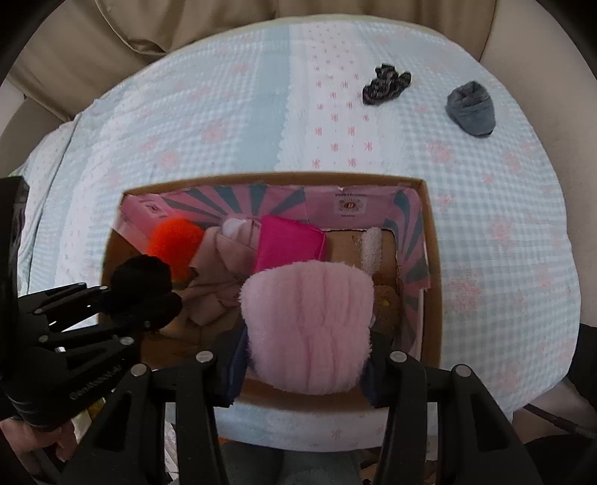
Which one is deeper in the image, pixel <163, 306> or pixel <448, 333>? Pixel <448, 333>.
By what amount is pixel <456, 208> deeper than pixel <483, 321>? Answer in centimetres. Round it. Roughly 4cm.
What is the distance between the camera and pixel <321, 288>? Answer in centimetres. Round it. Roughly 8cm.
